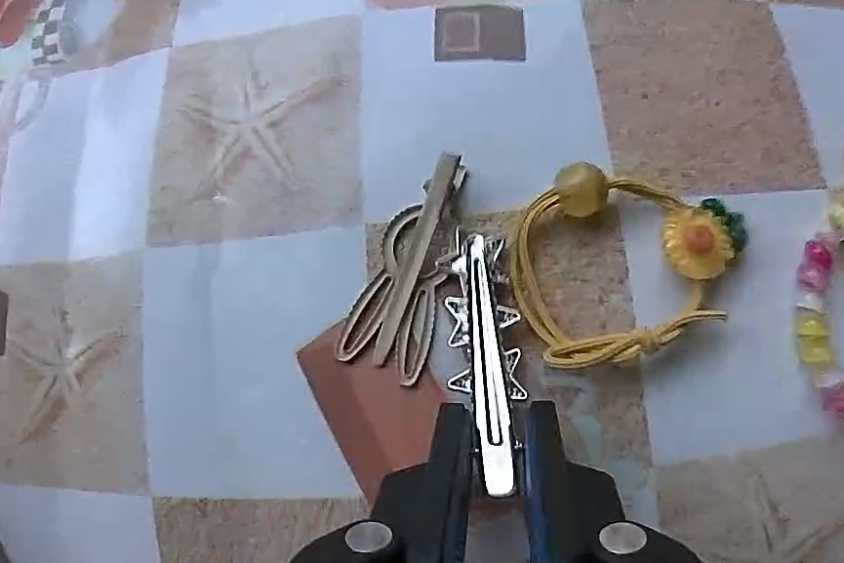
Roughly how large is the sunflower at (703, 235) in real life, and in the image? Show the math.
Real span: about 1.8 cm
Endpoints: (695, 206), (715, 276)
Span in pixels = sqrt((715 - 695)^2 + (276 - 206)^2) = 73 px
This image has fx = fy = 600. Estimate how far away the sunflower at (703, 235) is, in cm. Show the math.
Distance = focal length * real span / span in pixels = 600 * 1.8 / 73 = 14.8 cm
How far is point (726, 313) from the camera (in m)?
0.145
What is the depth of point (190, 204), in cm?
14.9
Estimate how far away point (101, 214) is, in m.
0.147
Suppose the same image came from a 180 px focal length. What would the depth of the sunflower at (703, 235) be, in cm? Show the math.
Distance = focal length * real span / span in pixels = 180 * 1.8 / 73 = 4.4 cm
